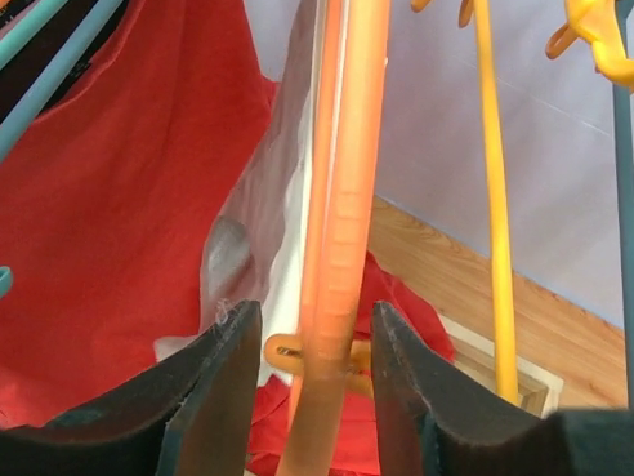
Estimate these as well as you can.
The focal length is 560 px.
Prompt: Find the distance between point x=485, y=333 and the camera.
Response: Somewhere near 0.623 m.

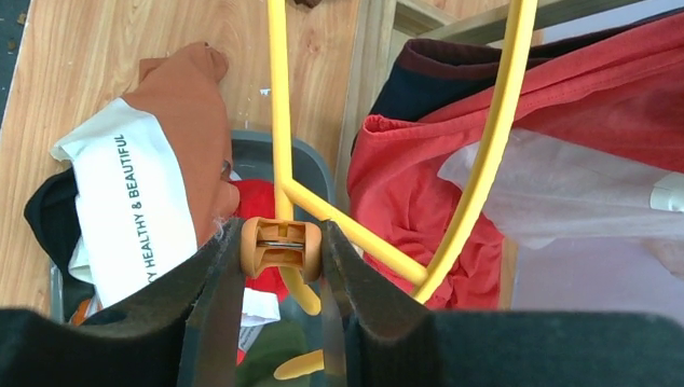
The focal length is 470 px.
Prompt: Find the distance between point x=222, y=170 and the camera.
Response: Somewhere near 0.384 m.

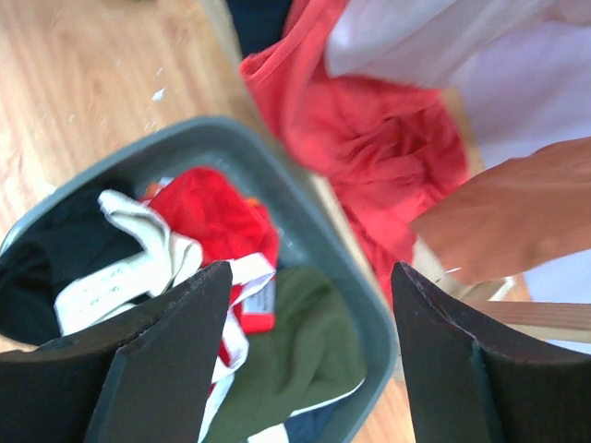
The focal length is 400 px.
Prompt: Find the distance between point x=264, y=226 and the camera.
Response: Somewhere near 0.357 m.

